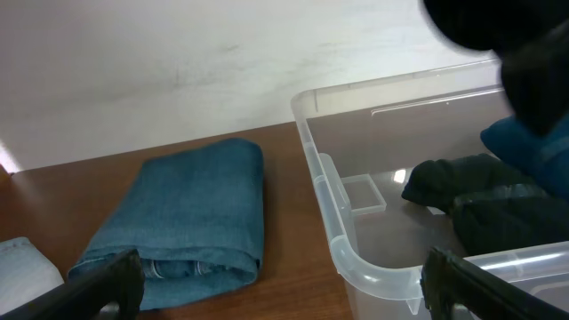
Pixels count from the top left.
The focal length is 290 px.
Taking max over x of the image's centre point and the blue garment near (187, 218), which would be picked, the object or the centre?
the centre
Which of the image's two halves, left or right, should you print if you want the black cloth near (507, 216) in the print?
right
